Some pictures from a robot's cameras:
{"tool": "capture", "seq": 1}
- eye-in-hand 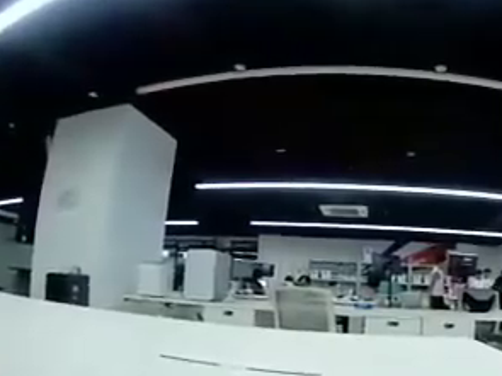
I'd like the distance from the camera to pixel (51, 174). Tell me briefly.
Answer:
Pixel (51, 174) appears at a camera distance of 3.54 meters.
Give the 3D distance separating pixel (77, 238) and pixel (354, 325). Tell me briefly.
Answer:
distance from pixel (77, 238) to pixel (354, 325) is roughly 2.61 meters
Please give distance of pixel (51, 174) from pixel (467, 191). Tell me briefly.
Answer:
As the crow flies, pixel (51, 174) to pixel (467, 191) is 5.37 meters.
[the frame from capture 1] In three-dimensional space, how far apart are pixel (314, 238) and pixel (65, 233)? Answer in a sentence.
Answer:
A straight line from pixel (314, 238) to pixel (65, 233) would be 3.41 meters long.
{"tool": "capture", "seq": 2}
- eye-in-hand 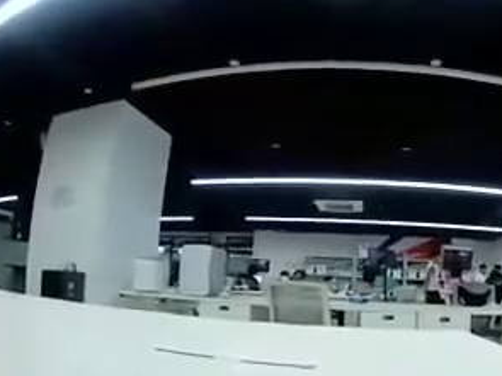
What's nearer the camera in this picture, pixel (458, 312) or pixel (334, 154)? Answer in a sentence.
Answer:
Of pixel (458, 312) and pixel (334, 154), the one in front from the camera's view is pixel (458, 312).
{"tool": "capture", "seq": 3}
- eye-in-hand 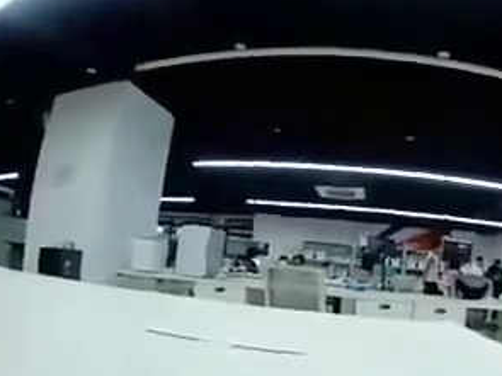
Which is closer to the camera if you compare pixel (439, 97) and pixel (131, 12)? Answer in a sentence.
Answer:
Of pixel (439, 97) and pixel (131, 12), nearest the camera position is pixel (131, 12).
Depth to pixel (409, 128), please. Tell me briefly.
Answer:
The z-distance from the camera to pixel (409, 128) is 3.94 meters.
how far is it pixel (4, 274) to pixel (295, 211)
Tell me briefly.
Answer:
The 3D distance between pixel (4, 274) and pixel (295, 211) comes to 4.37 meters.
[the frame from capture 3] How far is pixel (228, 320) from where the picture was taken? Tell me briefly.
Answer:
The depth at pixel (228, 320) is 0.80 meters.
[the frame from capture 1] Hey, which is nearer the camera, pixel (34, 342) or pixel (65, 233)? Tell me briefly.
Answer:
Depth-wise, of pixel (34, 342) and pixel (65, 233), the nearer is pixel (34, 342).
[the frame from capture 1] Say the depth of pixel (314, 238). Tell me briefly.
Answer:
Pixel (314, 238) appears at a camera distance of 5.16 meters.
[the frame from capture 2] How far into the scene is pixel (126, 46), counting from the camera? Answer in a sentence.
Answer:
The estimated depth of pixel (126, 46) from the camera is 2.89 meters.
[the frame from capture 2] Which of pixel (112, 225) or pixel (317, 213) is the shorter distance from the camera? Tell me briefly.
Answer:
Depth-wise, of pixel (112, 225) and pixel (317, 213), the nearer is pixel (112, 225).
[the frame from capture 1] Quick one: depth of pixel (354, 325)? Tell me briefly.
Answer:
The z-distance from the camera to pixel (354, 325) is 2.33 meters.
